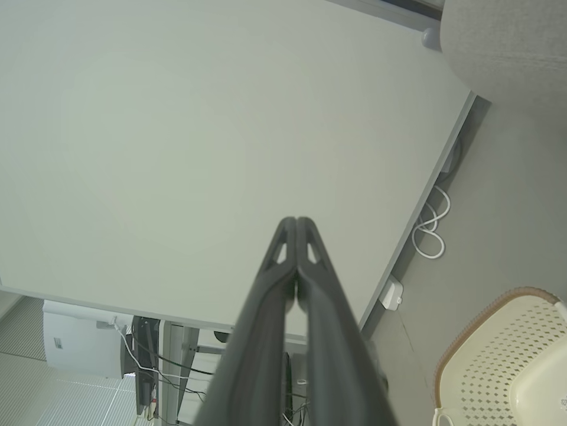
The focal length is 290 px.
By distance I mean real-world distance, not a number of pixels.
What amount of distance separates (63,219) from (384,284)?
3.141 feet

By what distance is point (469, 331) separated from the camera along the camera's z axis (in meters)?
0.435

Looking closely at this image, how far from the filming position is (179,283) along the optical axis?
0.913m

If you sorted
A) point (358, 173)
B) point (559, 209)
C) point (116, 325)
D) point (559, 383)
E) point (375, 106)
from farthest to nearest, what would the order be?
point (116, 325), point (358, 173), point (375, 106), point (559, 209), point (559, 383)

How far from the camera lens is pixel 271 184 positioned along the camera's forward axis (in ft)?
2.489

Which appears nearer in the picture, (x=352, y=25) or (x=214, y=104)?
(x=352, y=25)

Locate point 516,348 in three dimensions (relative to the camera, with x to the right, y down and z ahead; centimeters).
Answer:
(38.3, 22.4, 44.3)

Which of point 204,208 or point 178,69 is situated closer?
point 178,69

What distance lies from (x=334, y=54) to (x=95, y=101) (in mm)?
544

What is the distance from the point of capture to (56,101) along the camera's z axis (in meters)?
0.660

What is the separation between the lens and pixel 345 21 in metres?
0.588

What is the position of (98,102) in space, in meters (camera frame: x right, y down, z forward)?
(-0.419, -0.250, 0.663)

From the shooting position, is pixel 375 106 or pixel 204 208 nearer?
pixel 375 106

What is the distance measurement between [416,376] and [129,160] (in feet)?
3.112

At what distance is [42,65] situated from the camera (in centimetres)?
62.4

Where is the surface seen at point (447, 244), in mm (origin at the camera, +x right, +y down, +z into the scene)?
(440, 83, 747)

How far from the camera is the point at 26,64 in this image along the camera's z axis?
24.46 inches

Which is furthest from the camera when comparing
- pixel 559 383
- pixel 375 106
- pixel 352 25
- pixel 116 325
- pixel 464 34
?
pixel 116 325

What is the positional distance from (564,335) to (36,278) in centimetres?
129.0

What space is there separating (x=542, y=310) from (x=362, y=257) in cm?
50.7

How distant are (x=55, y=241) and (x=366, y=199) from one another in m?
0.887

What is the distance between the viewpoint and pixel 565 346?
1.337ft

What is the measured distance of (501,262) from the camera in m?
0.572
